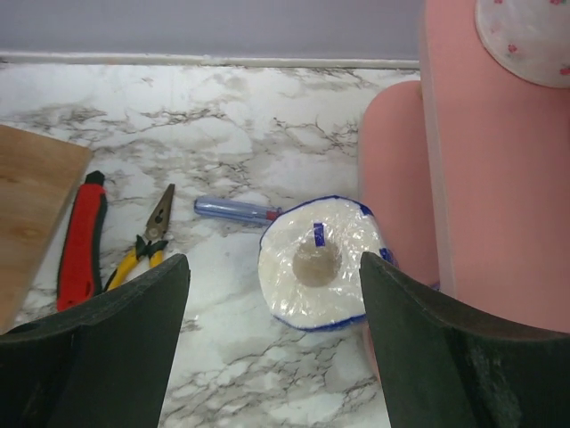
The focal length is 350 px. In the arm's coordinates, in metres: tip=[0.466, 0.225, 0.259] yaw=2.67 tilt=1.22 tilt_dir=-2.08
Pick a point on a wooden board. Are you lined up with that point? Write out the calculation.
Wooden board: pixel (42, 168)
Where the gripper would land if lowered vertically: (263, 300)
Offset right in the image: about -0.242 m
Offset up in the image: about 0.148 m
Image right, in the arm's axes = (cos(yaw), sin(yaw)) = (cos(2.67), sin(2.67)) = (-0.891, 0.454)
Image up, in the arm's axes = (-sin(yaw), cos(yaw)) = (-0.454, -0.891)
Move = offset right * image right + offset up * image up = -0.242 * (-0.891, 0.454) + 0.148 * (-0.454, -0.891) = (0.148, -0.242) m
New position = tip + move = (0.466, 0.225) + (0.148, -0.242) = (0.614, -0.017) m
Distance to move = sqrt(0.148^2 + (-0.242)^2) = 0.284 m
Lined up (within 0.02 m)? 0.284 >= 0.02, so no
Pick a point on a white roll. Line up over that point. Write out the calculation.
White roll: pixel (313, 245)
Where the gripper would land if lowered vertically: (263, 300)
Offset right in the image: about 0.038 m
Offset up in the image: about 0.040 m
Image right, in the arm's axes = (cos(yaw), sin(yaw)) = (cos(2.67), sin(2.67)) = (-0.891, 0.454)
Image up, in the arm's axes = (-sin(yaw), cos(yaw)) = (-0.454, -0.891)
Move = offset right * image right + offset up * image up = 0.038 * (-0.891, 0.454) + 0.040 * (-0.454, -0.891) = (-0.052, -0.018) m
New position = tip + move = (0.466, 0.225) + (-0.052, -0.018) = (0.414, 0.207) m
Distance to move = sqrt((-0.052)^2 + (-0.018)^2) = 0.055 m
Lined up before moving (within 0.02 m)? 0.055 >= 0.02, so no
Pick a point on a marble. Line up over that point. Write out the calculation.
Marble: pixel (262, 135)
Where the gripper would land if lowered vertically: (263, 300)
Offset right in the image: about -0.003 m
Offset up in the image: about 0.210 m
Image right, in the arm's axes = (cos(yaw), sin(yaw)) = (cos(2.67), sin(2.67)) = (-0.891, 0.454)
Image up, in the arm's axes = (-sin(yaw), cos(yaw)) = (-0.454, -0.891)
Move = offset right * image right + offset up * image up = -0.003 * (-0.891, 0.454) + 0.210 * (-0.454, -0.891) = (-0.093, -0.188) m
New position = tip + move = (0.466, 0.225) + (-0.093, -0.188) = (0.373, 0.037) m
Distance to move = sqrt((-0.093)^2 + (-0.188)^2) = 0.210 m
Lined up before moving (within 0.02 m)? 0.210 >= 0.02, so no
